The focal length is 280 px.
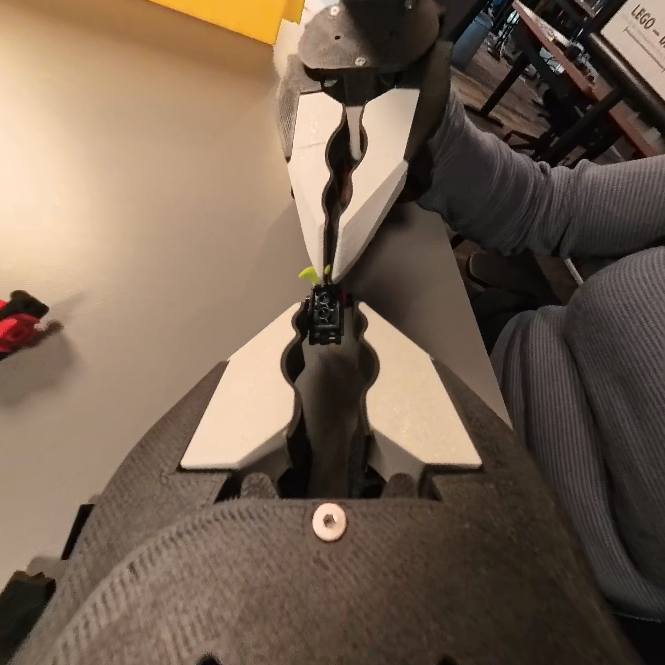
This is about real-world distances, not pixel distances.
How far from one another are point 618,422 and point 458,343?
143 mm

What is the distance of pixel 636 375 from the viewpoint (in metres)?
0.217

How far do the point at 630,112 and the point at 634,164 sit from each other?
6.978 ft

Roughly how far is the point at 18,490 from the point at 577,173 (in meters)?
0.487

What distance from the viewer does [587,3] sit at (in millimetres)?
3443

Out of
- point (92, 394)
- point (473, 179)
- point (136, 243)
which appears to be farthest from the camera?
point (473, 179)

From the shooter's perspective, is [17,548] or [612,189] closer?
[17,548]

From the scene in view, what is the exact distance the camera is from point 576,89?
73.11 inches

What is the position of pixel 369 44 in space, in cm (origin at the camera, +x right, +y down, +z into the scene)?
(1.9, -14.8, 14.3)

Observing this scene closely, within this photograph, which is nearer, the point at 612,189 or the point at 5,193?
the point at 5,193

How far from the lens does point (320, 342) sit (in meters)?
0.138

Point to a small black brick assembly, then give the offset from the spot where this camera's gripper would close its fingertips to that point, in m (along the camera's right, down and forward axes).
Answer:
[324, 316], offset (-0.004, 0.007, -0.015)

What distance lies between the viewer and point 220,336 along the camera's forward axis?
150 millimetres

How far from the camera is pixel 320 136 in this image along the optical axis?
0.140 m

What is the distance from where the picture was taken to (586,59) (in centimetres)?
187.3

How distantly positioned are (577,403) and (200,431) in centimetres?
32.7

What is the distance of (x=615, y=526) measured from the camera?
228mm

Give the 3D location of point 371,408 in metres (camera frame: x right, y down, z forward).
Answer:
(0.011, 0.021, 0.077)
